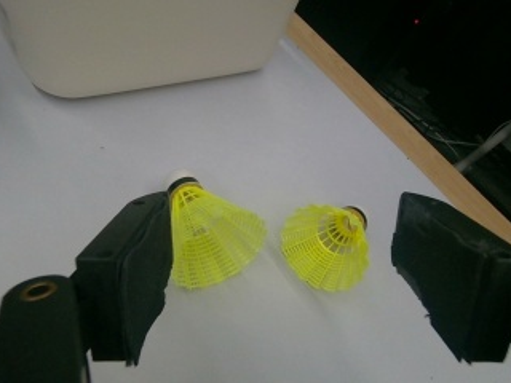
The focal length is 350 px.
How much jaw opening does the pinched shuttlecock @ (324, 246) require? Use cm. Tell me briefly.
6 cm wide.
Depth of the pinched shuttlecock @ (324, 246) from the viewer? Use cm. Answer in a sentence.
That's 26 cm.
